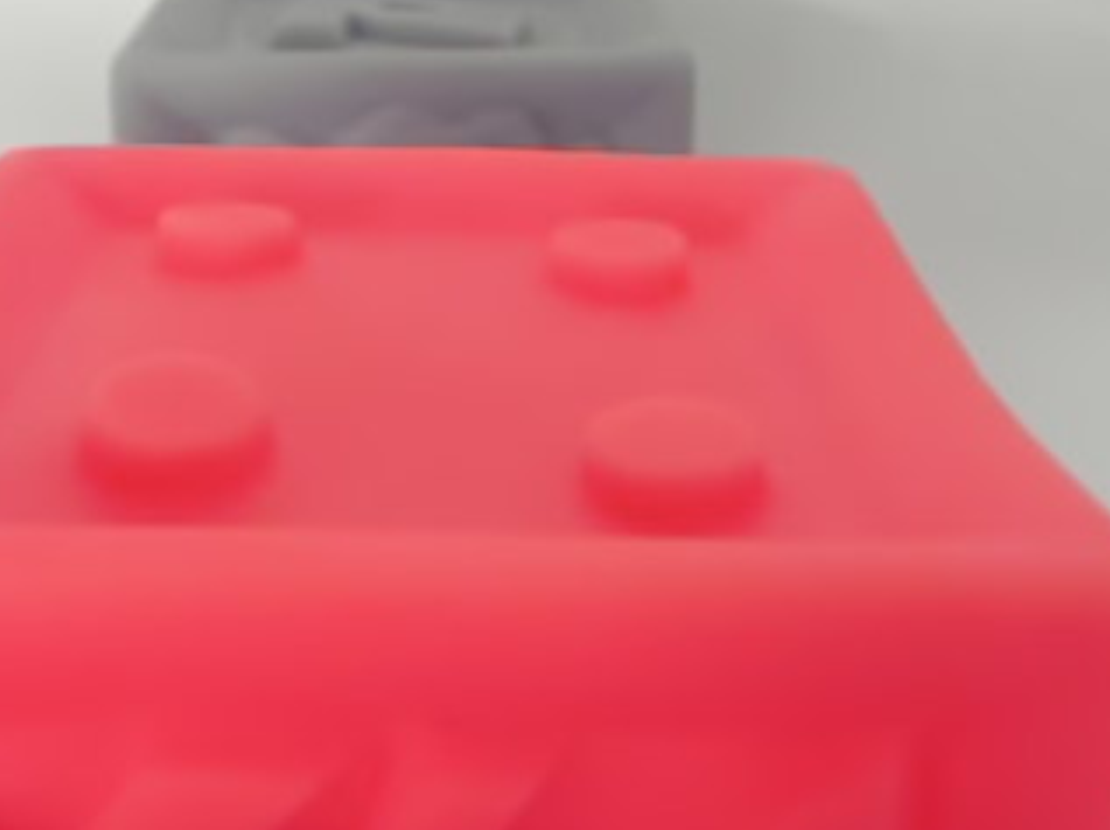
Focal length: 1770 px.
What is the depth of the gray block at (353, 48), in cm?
16.8
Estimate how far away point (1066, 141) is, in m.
0.22
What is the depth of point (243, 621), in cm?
6.6
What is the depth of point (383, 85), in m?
0.17
